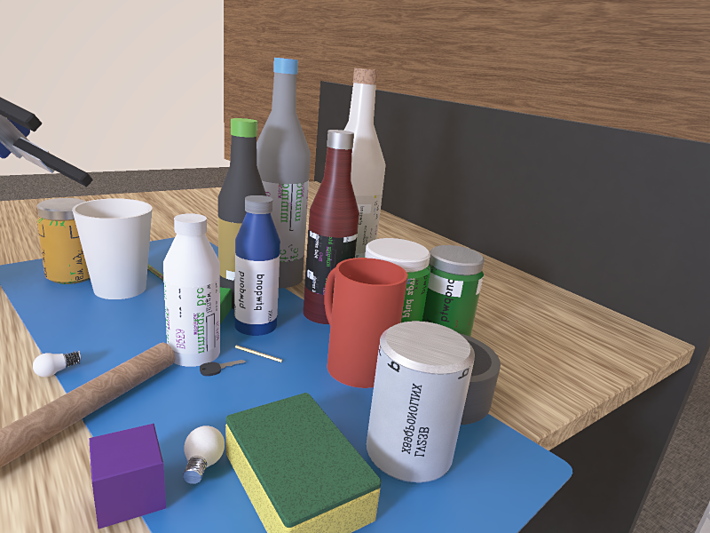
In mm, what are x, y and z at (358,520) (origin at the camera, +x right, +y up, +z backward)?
(3, -177, -350)

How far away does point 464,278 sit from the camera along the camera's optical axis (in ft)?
1.865

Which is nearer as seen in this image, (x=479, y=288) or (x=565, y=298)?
(x=479, y=288)

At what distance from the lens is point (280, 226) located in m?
0.677

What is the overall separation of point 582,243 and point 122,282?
0.663 meters

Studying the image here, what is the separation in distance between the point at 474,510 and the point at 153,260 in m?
0.580

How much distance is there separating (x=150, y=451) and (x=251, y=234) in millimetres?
258

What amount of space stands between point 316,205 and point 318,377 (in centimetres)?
19.7

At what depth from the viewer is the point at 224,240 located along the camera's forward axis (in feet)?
2.009

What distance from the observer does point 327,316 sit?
22.48 inches

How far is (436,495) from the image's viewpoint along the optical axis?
391mm

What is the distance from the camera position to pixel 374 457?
16.06 inches

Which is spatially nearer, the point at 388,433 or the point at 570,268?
the point at 388,433

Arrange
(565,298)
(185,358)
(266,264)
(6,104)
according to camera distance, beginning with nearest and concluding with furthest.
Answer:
(6,104) → (185,358) → (266,264) → (565,298)

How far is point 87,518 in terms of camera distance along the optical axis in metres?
0.346

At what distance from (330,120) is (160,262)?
671mm

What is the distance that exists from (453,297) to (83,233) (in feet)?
1.444

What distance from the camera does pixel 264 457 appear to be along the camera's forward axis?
14.12 inches

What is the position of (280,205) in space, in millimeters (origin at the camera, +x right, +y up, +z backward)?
(-98, 81, -666)

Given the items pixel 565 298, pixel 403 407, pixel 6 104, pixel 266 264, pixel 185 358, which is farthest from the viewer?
pixel 565 298

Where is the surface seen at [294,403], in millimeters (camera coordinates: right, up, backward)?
(-51, -114, -418)

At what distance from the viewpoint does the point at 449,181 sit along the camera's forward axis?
980 millimetres
